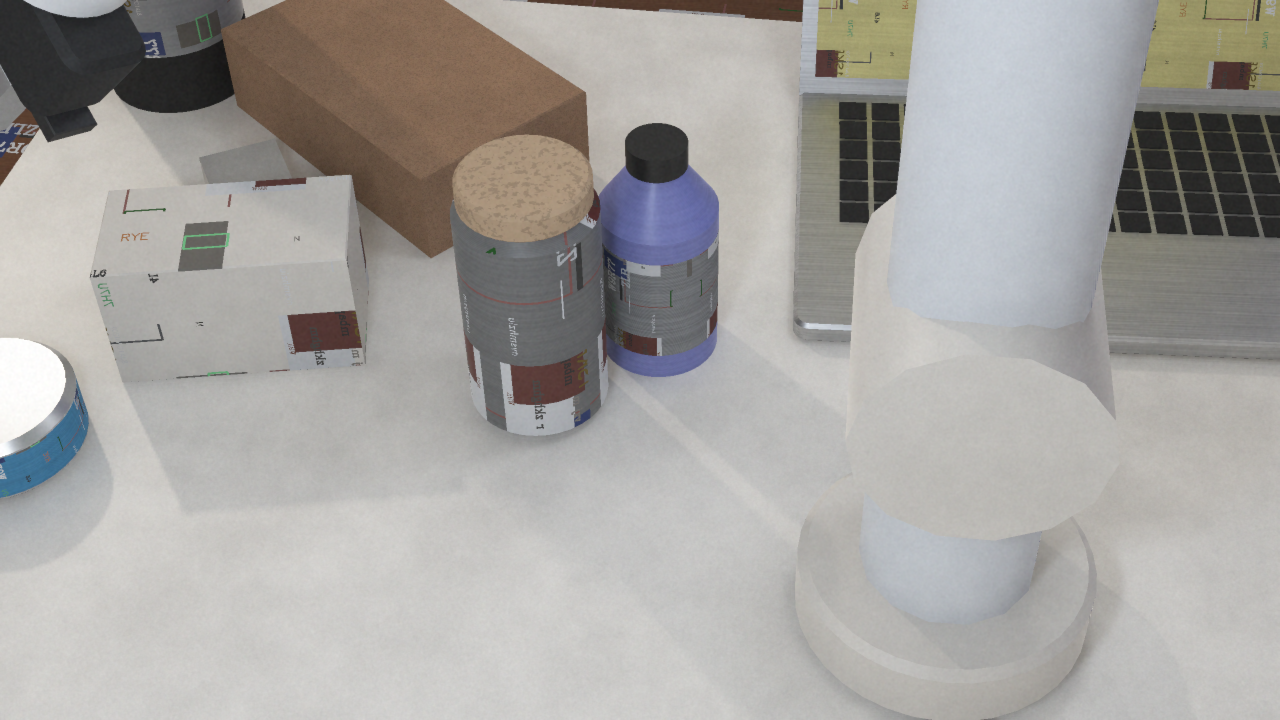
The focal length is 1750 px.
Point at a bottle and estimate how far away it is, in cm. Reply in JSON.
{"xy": [659, 257], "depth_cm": 83.6}
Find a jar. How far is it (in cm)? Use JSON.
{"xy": [531, 283], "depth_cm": 78.6}
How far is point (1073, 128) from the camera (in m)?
0.557
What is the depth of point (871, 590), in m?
0.745
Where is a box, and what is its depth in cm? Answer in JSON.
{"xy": [232, 278], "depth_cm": 85.3}
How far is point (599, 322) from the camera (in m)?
0.832
